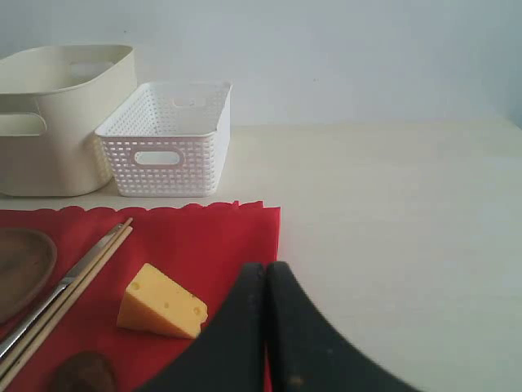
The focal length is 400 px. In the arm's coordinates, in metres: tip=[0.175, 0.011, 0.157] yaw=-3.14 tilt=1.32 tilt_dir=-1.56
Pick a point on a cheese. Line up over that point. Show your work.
Cheese: pixel (161, 301)
Going straight down, the gripper lands: below the picture
Error right in the picture ≈ -0.081 m
Error up in the picture ≈ 0.134 m
Picture right, in the arm's axes = (cos(yaw), sin(yaw)) = (cos(-3.14), sin(-3.14)) = (-1.000, -0.002)
Picture up, in the arm's axes = (-sin(yaw), cos(yaw)) = (0.002, -1.000)
Move = error right × picture right + error up × picture up = -0.081 × (-1.000, -0.002) + 0.134 × (0.002, -1.000) = (0.081, -0.134) m
New position = tip + move = (0.175, 0.011) + (0.081, -0.134) = (0.256, -0.123) m
Distance to move = √(0.081² + (-0.134)²) = 0.157 m
Lined up before moving (within 0.02 m)? 0.157 ≥ 0.02, so no
